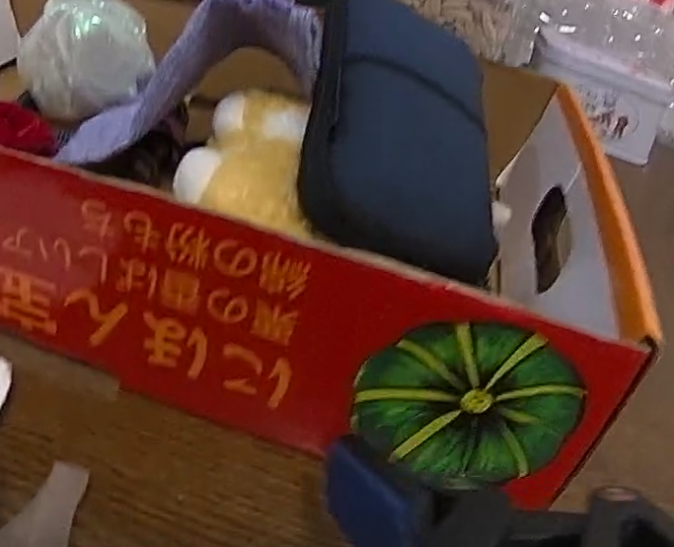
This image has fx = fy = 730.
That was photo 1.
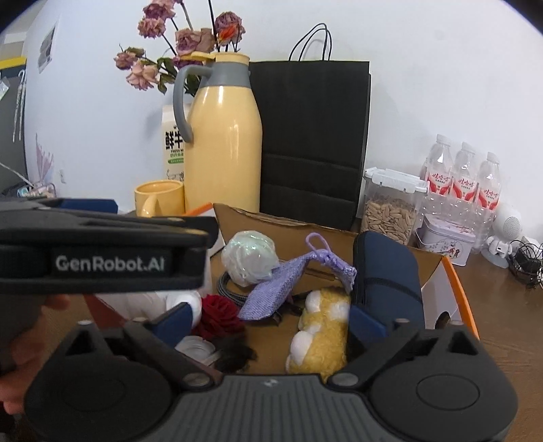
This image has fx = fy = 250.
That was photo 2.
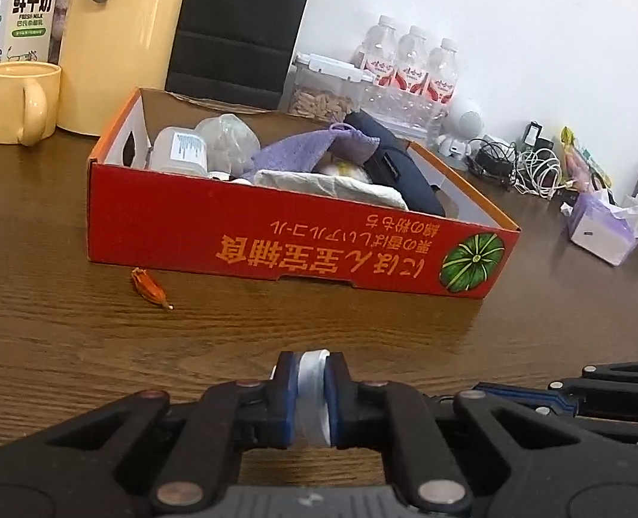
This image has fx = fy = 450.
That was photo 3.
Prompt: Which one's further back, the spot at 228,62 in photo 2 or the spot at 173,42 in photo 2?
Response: the spot at 173,42 in photo 2

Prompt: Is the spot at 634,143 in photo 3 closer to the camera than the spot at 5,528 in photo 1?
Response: no

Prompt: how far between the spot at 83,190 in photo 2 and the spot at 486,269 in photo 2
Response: 161.8 centimetres

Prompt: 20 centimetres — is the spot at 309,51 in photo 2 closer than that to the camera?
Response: no

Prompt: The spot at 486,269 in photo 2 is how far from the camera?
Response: 37.2 centimetres

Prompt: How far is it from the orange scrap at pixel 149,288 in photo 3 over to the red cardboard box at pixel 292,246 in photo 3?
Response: 9.8 centimetres

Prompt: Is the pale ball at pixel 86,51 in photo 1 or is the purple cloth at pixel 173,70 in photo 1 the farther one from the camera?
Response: the pale ball

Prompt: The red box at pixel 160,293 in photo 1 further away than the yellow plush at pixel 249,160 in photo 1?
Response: no

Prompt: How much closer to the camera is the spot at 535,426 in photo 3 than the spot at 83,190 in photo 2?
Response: 96.3 centimetres

